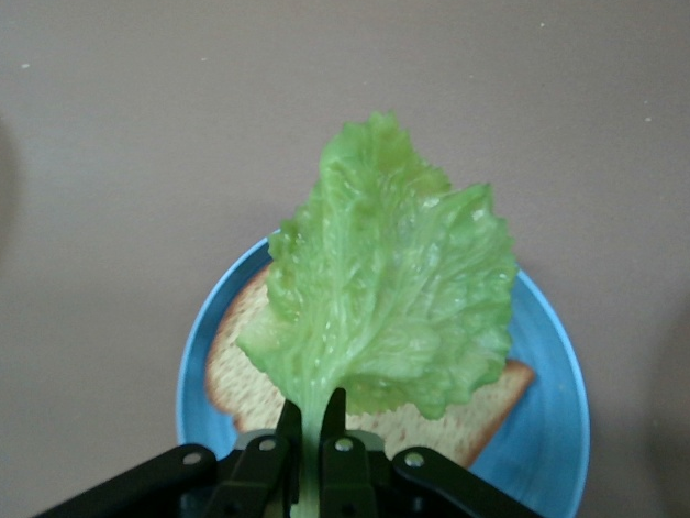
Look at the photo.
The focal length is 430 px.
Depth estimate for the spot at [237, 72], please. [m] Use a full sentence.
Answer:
Measured from the camera, the spot at [237, 72] is 0.277 m away.
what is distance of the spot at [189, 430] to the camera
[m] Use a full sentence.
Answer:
The spot at [189, 430] lies at roughly 0.221 m from the camera.
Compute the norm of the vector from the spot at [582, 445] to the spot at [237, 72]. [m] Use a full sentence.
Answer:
Taking depth into account, the spot at [582, 445] and the spot at [237, 72] are 0.281 m apart.
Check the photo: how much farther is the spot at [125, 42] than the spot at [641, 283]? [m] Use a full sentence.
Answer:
Taking the spot at [641, 283] as the reference, the spot at [125, 42] is farther away by 0.100 m.
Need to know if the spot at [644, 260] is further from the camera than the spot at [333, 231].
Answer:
Yes
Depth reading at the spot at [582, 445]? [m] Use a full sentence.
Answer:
Looking through the camera, the spot at [582, 445] is about 0.177 m away.
